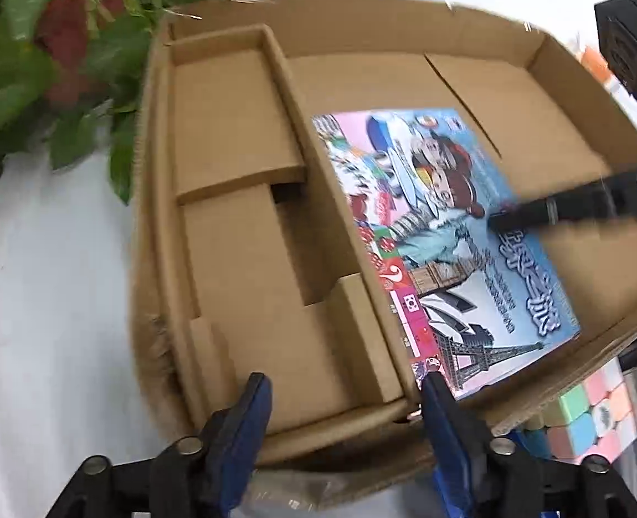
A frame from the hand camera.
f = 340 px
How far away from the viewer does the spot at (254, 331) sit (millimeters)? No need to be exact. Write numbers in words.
One hundred twenty-four millimetres
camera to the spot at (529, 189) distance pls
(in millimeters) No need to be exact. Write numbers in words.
Two hundred thirty-four millimetres
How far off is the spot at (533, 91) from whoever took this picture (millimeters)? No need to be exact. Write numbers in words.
Three hundred eleven millimetres
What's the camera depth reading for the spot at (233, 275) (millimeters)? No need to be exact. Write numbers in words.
One hundred thirty-one millimetres
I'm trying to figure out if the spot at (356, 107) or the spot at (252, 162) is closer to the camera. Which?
The spot at (252, 162)
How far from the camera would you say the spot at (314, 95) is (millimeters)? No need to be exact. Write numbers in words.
Two hundred fifty-one millimetres
